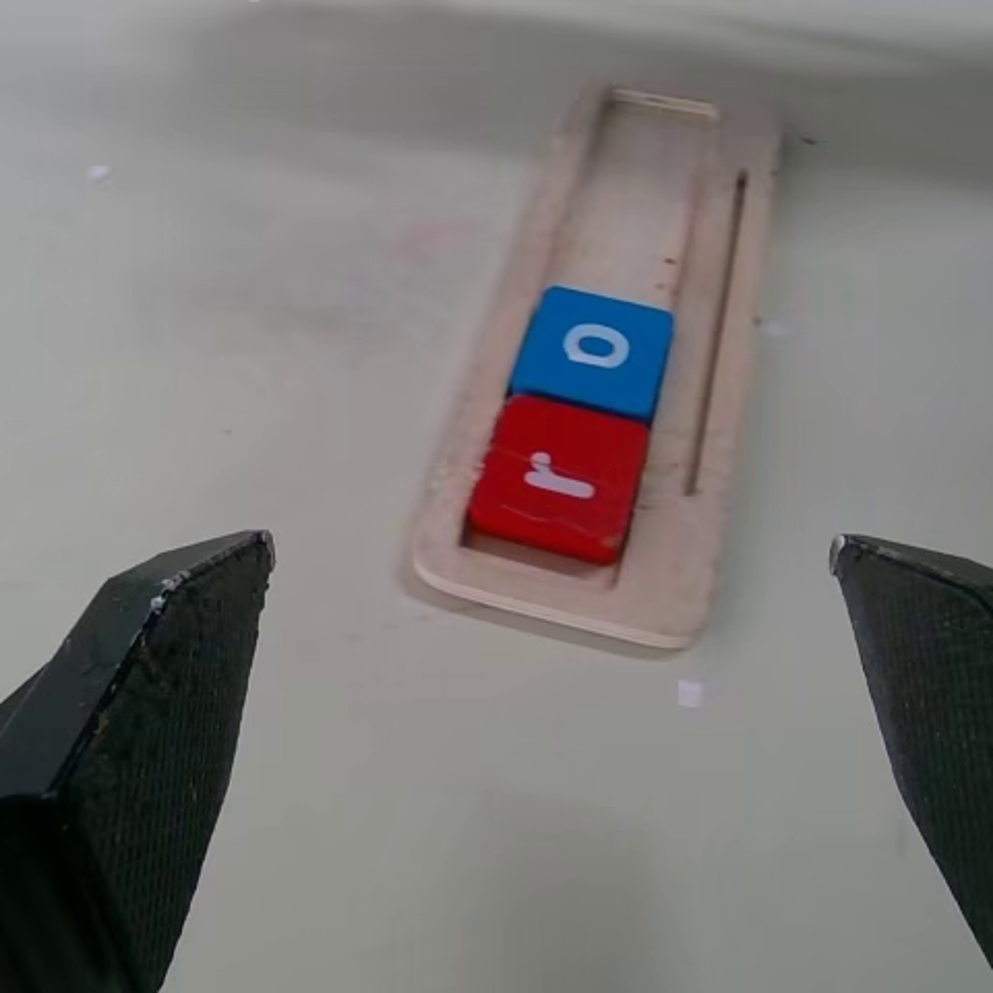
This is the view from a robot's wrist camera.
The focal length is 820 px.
Question: Please work out how wide the wooden tray seen at (652, 201) is. Report lengths in cm.
Answer: approximately 6.0 cm

Question: Is the blue tile seen at (592, 350)'s width bigger than 1 cm?
Answer: yes

